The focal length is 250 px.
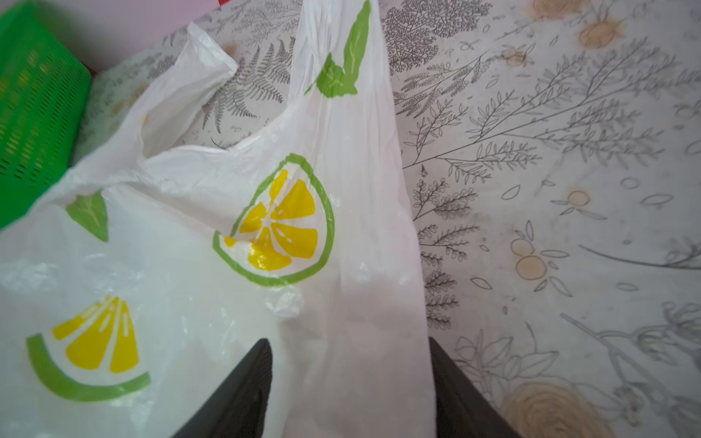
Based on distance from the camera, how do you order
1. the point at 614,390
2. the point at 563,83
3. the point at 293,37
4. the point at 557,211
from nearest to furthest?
the point at 614,390 < the point at 557,211 < the point at 563,83 < the point at 293,37

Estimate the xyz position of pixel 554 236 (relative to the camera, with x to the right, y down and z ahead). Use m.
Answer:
(0.103, 0.011, 0.122)

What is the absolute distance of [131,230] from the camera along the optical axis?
138 millimetres

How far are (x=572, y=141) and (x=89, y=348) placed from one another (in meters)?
0.28

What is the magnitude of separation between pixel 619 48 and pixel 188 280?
27.2cm

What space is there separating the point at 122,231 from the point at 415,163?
0.18 meters

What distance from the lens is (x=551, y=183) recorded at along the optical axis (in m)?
0.13

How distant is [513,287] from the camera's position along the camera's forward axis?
120mm

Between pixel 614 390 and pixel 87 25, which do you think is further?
pixel 87 25

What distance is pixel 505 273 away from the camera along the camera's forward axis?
0.12 meters

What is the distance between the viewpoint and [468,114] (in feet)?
0.53

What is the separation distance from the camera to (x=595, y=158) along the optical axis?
0.420ft

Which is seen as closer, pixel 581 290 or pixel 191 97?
pixel 581 290

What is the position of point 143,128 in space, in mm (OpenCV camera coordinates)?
(-180, -70, 218)

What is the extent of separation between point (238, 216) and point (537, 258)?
0.552ft

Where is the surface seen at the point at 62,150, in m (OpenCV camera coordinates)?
(-0.376, -0.077, 0.324)

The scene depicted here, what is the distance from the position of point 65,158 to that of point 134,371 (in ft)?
1.18

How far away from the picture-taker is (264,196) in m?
0.16

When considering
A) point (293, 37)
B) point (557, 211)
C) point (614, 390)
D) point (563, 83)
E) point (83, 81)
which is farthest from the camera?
point (83, 81)

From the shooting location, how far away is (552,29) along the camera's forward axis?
163 millimetres

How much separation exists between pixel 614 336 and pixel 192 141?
33.4 centimetres

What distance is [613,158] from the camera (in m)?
0.13

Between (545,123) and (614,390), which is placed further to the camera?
(545,123)
